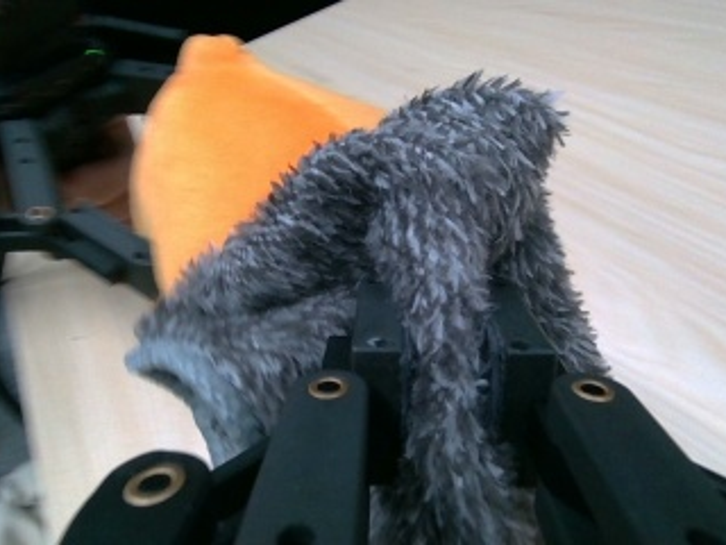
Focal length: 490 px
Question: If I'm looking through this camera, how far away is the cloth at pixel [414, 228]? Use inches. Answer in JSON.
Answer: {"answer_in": 3.3}

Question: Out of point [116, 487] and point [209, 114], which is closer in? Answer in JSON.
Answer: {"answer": "point [116, 487]"}

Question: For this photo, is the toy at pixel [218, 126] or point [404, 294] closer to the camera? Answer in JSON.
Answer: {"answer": "point [404, 294]"}

